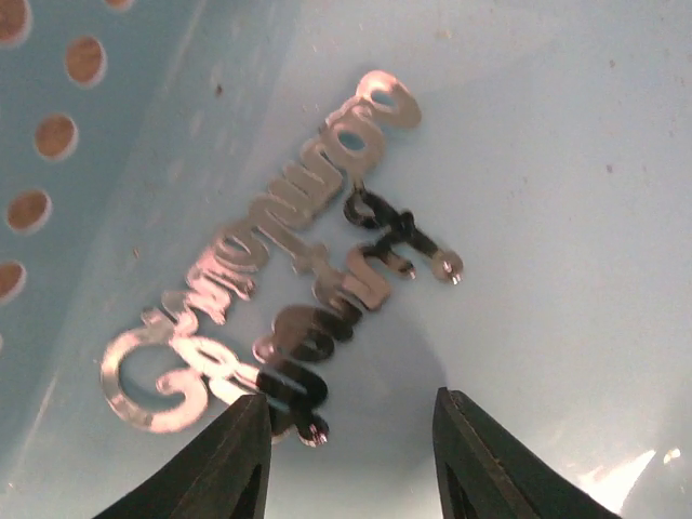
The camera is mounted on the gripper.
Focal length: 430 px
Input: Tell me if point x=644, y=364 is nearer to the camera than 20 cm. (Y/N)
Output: Y
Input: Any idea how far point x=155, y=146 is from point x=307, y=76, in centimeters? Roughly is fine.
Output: 4
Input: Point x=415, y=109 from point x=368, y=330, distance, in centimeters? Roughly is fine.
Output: 5
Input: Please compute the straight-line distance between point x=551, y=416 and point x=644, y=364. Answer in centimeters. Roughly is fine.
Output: 2
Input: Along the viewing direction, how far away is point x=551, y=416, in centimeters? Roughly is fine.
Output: 9
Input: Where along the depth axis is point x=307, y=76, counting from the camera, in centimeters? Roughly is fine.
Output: 9
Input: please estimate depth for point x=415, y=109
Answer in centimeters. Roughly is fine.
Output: 9
